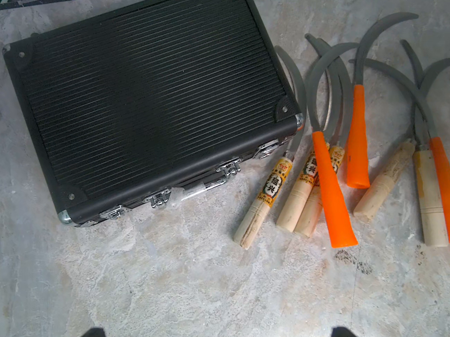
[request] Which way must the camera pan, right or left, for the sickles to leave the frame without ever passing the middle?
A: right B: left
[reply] B
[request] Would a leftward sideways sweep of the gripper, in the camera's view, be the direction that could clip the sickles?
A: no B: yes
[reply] A
